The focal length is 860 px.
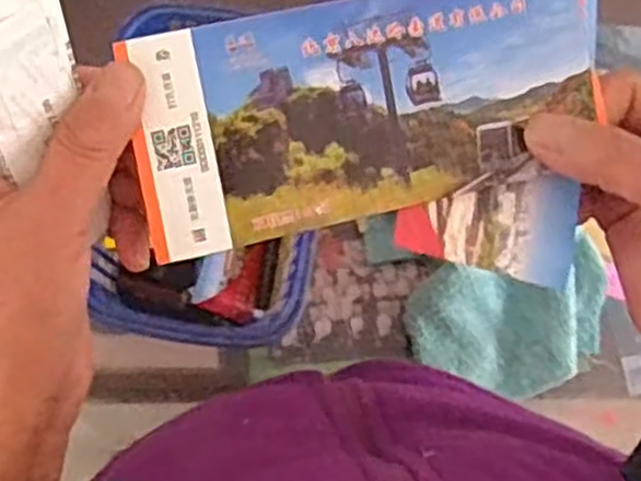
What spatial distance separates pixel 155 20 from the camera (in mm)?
581

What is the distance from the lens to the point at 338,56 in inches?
11.84

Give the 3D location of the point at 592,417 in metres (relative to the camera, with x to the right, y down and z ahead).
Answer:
(0.200, 0.129, 0.684)

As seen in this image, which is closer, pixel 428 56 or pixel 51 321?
pixel 51 321

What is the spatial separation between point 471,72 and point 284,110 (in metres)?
0.072

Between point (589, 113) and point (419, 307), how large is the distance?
33.5cm

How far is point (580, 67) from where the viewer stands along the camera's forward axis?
0.325 metres

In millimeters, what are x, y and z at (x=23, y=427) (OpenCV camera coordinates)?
(-90, 57, 262)

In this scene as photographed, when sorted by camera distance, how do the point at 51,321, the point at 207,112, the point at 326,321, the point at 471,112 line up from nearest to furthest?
the point at 51,321
the point at 207,112
the point at 471,112
the point at 326,321

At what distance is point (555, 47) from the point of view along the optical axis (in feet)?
1.059

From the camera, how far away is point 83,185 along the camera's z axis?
0.870 feet

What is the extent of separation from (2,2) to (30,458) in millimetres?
141

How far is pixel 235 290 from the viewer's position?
608mm

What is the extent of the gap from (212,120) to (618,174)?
144mm

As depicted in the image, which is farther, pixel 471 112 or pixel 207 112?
pixel 471 112

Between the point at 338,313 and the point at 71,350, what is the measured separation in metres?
0.394

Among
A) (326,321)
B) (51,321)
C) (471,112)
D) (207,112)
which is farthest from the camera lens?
(326,321)

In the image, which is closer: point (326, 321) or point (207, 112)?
point (207, 112)

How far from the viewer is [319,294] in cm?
65.7

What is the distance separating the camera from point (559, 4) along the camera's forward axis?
0.319m

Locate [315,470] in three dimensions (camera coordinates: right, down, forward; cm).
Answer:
(-0.3, 8.9, 34.8)

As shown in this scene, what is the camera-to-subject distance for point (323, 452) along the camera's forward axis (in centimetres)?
36.3
